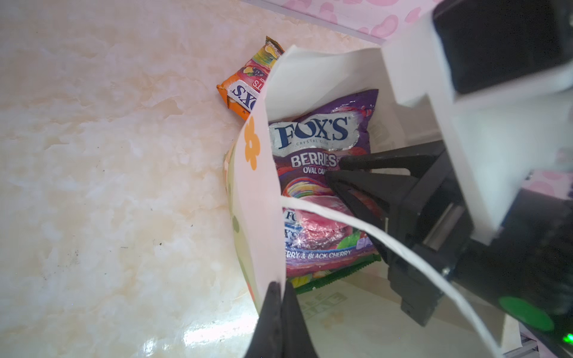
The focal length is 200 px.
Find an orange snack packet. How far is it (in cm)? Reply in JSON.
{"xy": [239, 90], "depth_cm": 32.3}
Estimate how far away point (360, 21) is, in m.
0.471
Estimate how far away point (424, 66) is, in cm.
7.1
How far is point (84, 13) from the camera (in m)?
0.286
